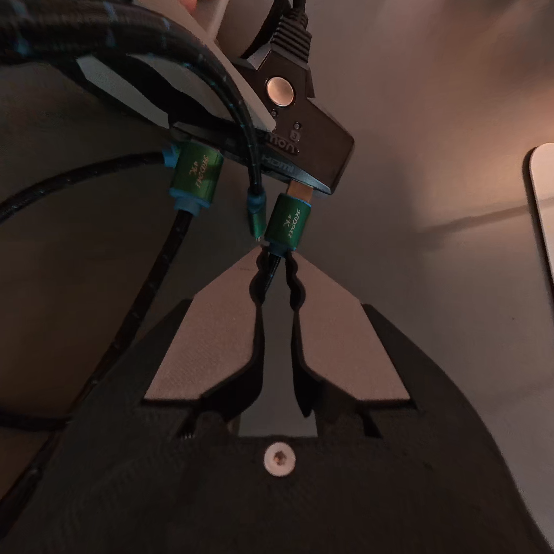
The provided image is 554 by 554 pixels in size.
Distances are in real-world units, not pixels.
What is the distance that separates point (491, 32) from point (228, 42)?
0.258 metres

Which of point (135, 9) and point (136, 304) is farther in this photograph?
point (136, 304)

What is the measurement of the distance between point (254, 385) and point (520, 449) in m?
0.268

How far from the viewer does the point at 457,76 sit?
0.244 m

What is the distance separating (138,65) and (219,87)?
0.086m

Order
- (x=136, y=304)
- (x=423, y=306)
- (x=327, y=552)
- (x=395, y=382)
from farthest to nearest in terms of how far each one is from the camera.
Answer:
(x=423, y=306)
(x=136, y=304)
(x=395, y=382)
(x=327, y=552)

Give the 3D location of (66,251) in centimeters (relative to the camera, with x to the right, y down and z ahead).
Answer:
(-13.1, -1.6, 16.6)

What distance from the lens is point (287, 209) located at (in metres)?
0.145

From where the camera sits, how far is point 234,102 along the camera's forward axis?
0.295ft

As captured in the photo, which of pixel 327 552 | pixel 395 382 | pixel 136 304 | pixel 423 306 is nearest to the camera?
pixel 327 552

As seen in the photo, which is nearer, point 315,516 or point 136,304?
point 315,516

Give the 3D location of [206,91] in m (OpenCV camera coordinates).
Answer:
(-0.030, -0.078, 0.113)

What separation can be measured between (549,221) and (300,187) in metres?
0.252

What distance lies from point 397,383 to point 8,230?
8.69 inches

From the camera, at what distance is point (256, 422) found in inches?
6.96

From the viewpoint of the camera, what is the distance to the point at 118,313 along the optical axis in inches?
6.62

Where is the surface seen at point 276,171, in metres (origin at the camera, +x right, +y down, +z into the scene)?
(0.000, -0.056, 0.141)

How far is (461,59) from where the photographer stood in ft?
0.812

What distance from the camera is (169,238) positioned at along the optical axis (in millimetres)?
126

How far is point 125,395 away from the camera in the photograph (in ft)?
0.212

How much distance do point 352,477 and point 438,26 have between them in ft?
1.180

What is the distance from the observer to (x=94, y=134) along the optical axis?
17.7cm
